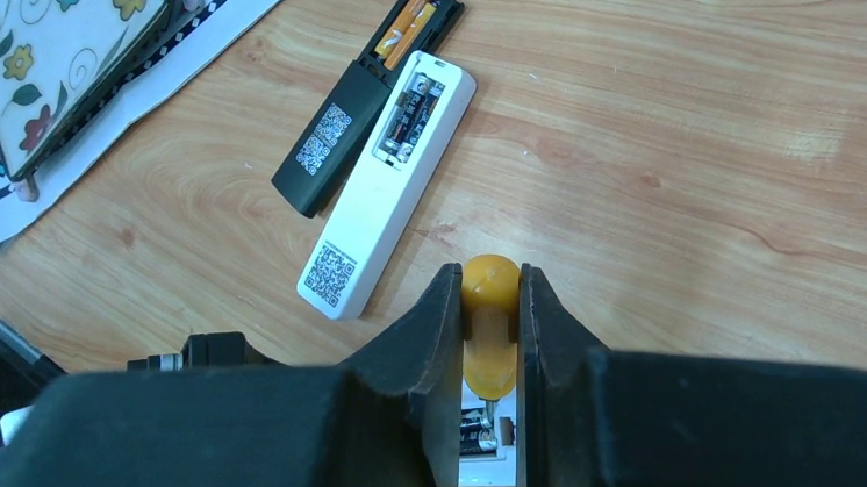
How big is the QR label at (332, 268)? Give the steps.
Physical size ≈ 2.7 cm
Edge pixels: (319, 295), (341, 252)
Size in pixels = √((341 − 319)² + (295 − 252)²) = 48 px
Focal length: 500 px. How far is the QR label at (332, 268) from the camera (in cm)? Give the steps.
Distance = focal length × physical size / size in pixels = 500 × 2.7 / 48 = 28.1 cm
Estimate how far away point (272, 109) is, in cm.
32.7
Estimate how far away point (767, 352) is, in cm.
20.4
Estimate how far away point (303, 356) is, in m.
0.294
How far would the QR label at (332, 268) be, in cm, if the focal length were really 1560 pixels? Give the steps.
Distance = focal length × physical size / size in pixels = 1560 × 2.7 / 48 = 87.8 cm
